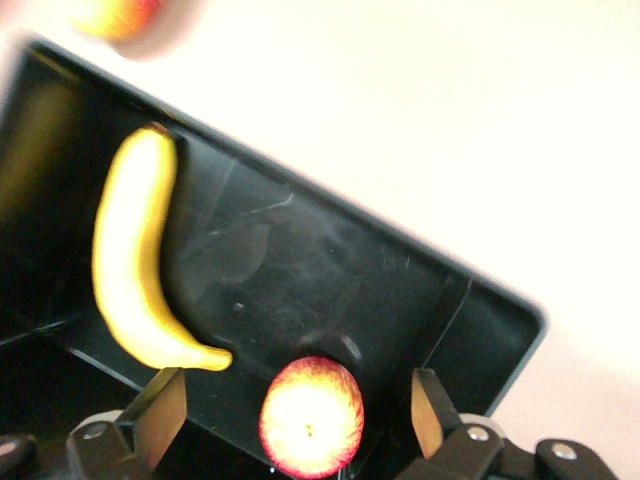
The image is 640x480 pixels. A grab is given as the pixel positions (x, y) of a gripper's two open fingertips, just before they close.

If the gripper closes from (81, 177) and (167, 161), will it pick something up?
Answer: No

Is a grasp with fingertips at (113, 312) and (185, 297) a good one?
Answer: Yes

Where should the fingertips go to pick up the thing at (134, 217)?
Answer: [[140, 363], [194, 298]]

